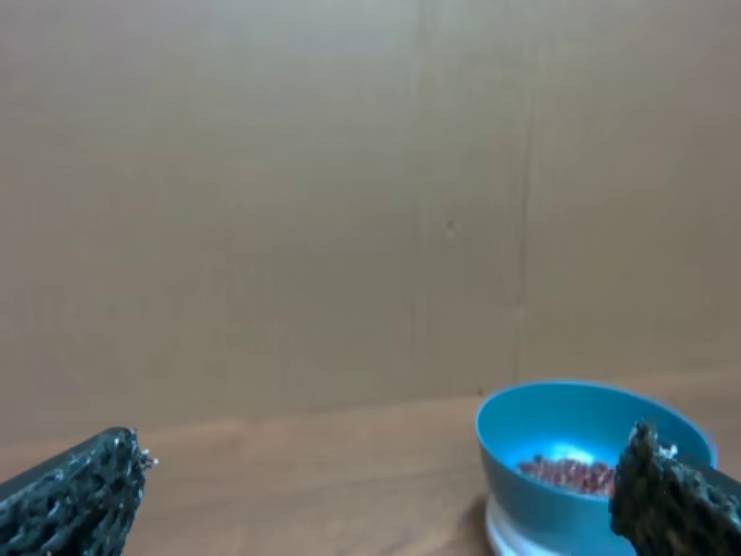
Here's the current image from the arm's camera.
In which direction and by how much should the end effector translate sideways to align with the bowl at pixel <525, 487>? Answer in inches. 3.6in right
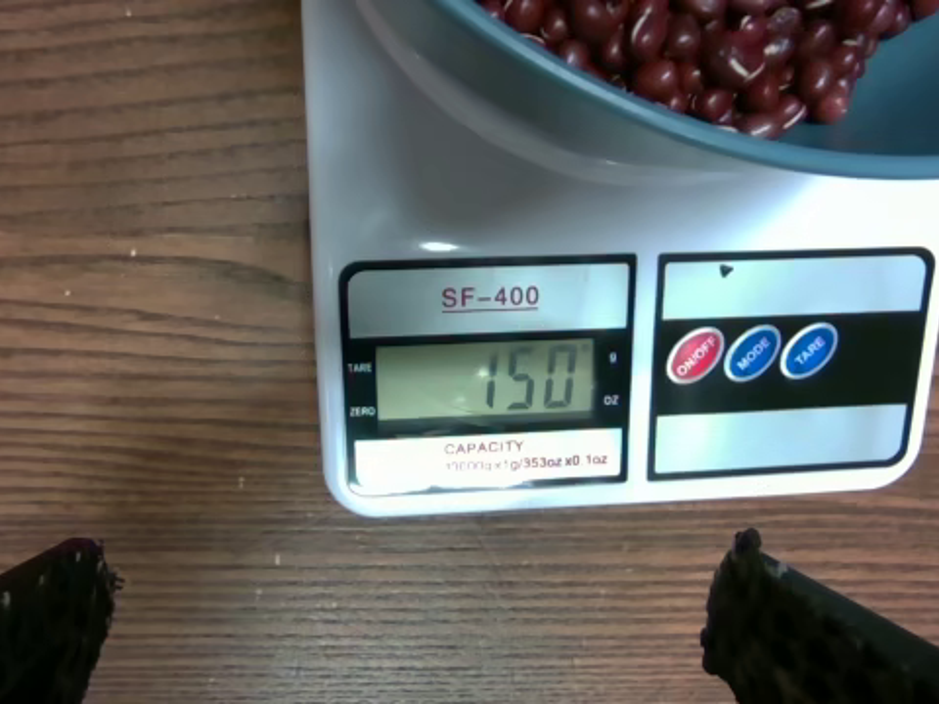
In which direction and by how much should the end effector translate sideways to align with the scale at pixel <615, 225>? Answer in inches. 1.8in right
